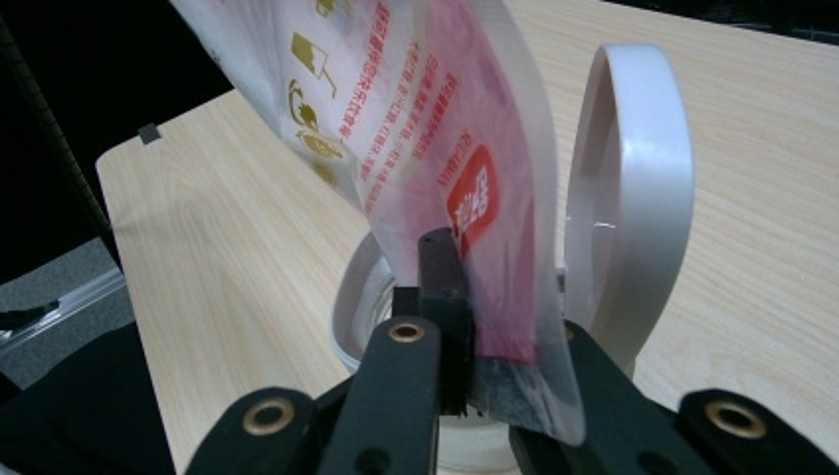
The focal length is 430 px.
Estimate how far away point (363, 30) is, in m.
0.114
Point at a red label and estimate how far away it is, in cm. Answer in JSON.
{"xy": [473, 198], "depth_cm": 8.6}
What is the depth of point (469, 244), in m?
0.089
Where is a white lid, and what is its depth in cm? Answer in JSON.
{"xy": [630, 185], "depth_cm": 7.7}
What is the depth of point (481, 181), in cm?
8.2
